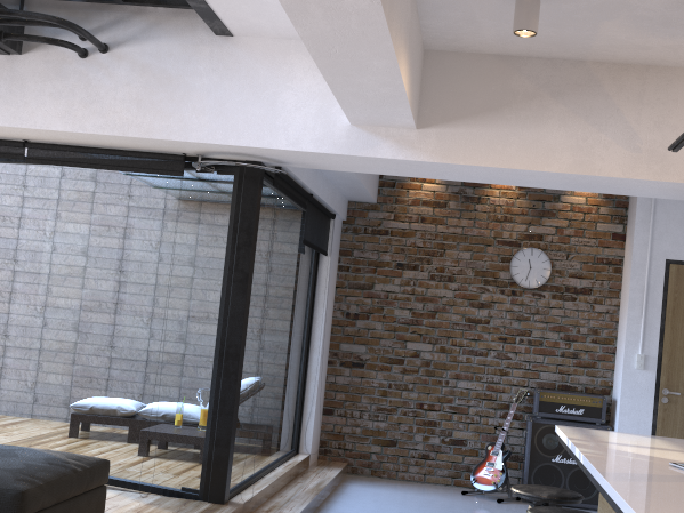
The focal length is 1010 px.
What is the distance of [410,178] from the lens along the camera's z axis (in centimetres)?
911

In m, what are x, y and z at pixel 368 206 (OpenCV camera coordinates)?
(0.24, -0.45, 9.13)

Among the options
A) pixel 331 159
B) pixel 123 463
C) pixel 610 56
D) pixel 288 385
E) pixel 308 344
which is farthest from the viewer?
pixel 308 344

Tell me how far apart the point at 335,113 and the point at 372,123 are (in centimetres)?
23

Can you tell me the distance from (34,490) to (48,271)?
9.00 feet

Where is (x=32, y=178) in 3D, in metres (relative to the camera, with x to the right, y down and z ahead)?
(-2.08, -0.52, 6.85)

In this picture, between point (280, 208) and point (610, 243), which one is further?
point (610, 243)

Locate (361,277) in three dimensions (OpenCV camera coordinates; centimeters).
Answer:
(18, 18, 910)

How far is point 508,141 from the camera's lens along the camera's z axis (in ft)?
17.8

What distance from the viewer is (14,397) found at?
6730 millimetres

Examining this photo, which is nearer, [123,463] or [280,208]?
[123,463]

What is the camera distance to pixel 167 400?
624 centimetres

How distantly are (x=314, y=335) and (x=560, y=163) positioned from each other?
3740mm

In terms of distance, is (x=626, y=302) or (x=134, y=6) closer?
(x=134, y=6)

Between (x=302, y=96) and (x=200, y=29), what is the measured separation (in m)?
0.70

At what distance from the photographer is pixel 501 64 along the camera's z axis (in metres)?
5.46

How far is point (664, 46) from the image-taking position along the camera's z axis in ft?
16.4

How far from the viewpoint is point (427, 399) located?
8.93 meters

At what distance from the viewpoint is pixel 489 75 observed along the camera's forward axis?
17.9 feet

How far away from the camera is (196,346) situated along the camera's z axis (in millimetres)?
6194

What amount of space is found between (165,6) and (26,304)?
230 centimetres

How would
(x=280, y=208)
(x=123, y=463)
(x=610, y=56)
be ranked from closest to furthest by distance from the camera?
(x=610, y=56), (x=123, y=463), (x=280, y=208)

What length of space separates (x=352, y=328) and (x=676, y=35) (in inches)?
190
